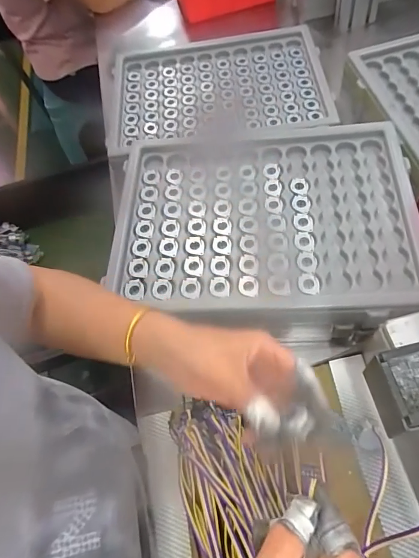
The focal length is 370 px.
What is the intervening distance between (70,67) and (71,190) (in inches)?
20.27

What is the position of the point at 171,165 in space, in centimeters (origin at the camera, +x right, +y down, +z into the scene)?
(-5.5, -17.2, 55.1)

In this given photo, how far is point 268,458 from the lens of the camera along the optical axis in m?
0.384

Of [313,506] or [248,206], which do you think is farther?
[248,206]

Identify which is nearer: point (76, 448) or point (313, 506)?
point (313, 506)

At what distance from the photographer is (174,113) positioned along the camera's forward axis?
66.6 centimetres

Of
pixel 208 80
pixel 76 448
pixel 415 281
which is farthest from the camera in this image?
pixel 208 80

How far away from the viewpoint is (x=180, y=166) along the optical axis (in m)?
0.548

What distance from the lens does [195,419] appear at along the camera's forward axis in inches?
16.36

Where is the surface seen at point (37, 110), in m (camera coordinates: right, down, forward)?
(-0.993, -0.988, 2.189)

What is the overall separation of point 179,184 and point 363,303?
30.2 centimetres

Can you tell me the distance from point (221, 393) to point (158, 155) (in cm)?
40.6

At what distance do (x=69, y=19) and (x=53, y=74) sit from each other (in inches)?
8.92

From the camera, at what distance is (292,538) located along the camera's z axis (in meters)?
0.205

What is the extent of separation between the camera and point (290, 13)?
2.972 feet

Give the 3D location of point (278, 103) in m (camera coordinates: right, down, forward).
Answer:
(0.126, -0.318, 0.643)

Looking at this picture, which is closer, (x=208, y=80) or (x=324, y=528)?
(x=324, y=528)

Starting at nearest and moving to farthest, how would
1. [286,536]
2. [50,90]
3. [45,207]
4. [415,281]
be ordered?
[286,536], [415,281], [45,207], [50,90]

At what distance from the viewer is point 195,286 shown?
464 millimetres

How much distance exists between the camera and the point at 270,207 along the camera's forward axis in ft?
1.628

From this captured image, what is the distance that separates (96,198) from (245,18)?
60.1 cm

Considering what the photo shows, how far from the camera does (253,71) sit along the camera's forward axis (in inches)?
27.85

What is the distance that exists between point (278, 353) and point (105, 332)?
0.529 feet
